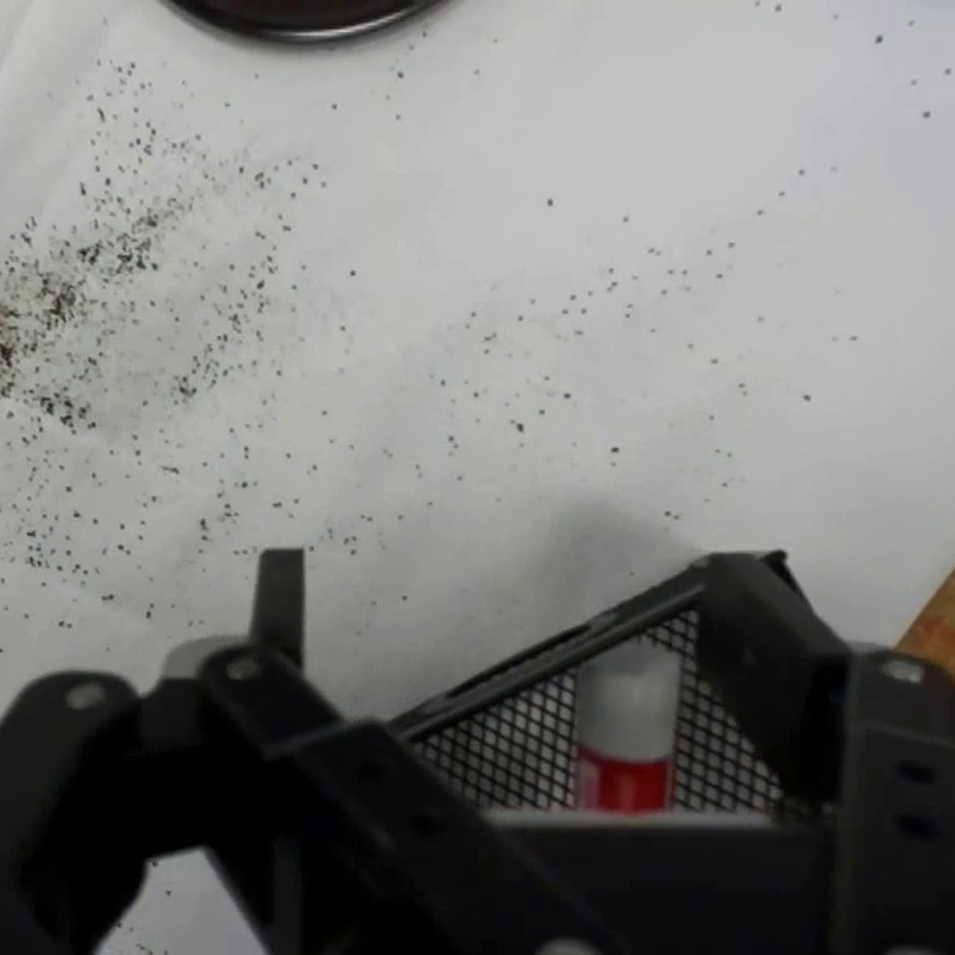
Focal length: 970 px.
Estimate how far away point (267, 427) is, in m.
0.243
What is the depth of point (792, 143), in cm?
22.5
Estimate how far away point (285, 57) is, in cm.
24.2
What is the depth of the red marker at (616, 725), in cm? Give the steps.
Physical size: about 2.0 cm
Opposite edges: (575, 723), (675, 728)
Apparent size = sqrt((675 - 575)^2 + (728 - 723)^2) = 100 px
Depth = focal length * physical size / apparent size = 970 * 2.0 / 100 = 19.4 cm
